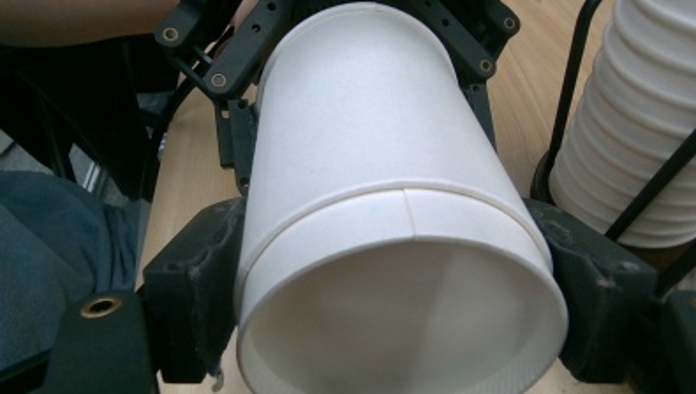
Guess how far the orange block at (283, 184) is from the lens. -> No orange block in view, so I can't say.
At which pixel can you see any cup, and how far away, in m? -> (370, 167), 0.066 m
